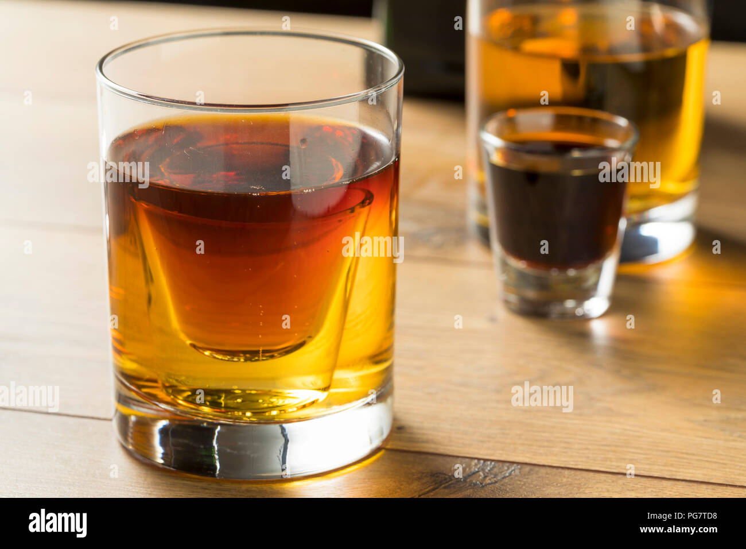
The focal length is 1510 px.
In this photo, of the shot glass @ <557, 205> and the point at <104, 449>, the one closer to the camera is the point at <104, 449>.
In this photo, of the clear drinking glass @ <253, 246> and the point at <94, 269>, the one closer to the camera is the clear drinking glass @ <253, 246>.
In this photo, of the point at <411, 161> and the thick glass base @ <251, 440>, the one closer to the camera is the thick glass base @ <251, 440>.
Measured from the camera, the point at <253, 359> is 38 cm away.
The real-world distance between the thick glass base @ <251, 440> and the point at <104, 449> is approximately 5 cm.
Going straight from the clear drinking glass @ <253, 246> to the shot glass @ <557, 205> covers 14 cm.
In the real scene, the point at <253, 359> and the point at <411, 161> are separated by 25 cm, point to point.
